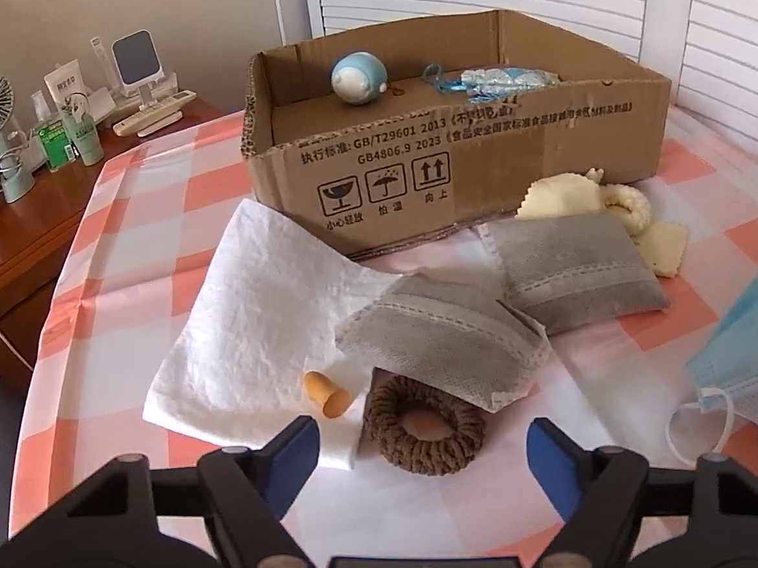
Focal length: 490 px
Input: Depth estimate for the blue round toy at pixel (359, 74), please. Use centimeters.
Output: I'd estimate 35.6 centimeters.
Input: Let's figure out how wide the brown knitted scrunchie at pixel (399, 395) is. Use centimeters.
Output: The brown knitted scrunchie at pixel (399, 395): about 4.6 centimeters.
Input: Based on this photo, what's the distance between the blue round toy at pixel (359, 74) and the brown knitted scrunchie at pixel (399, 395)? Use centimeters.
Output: 28.3 centimeters
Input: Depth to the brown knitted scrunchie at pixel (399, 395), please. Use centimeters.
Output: That's 19.0 centimeters.
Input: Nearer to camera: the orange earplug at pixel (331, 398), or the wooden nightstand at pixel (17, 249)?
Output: The orange earplug is in front.
